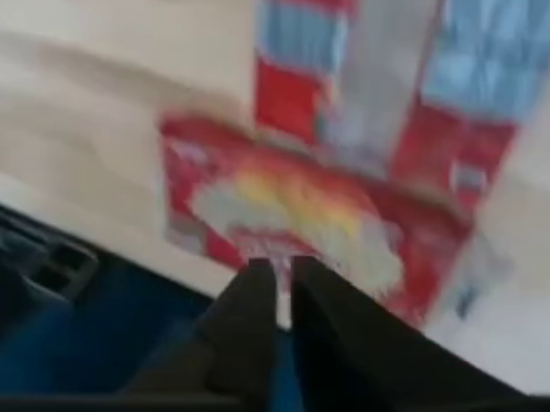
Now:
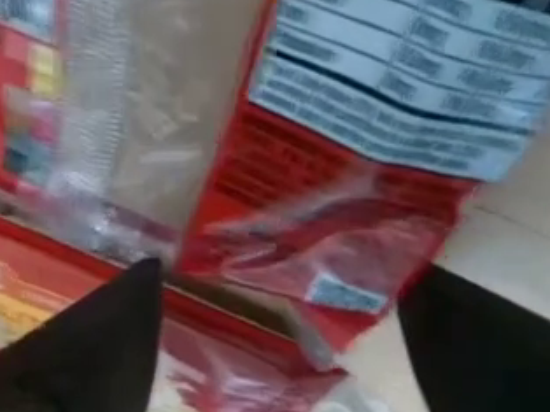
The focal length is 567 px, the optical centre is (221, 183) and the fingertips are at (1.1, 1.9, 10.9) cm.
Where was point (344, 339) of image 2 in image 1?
[471, 208]
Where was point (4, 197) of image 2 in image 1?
[307, 149]
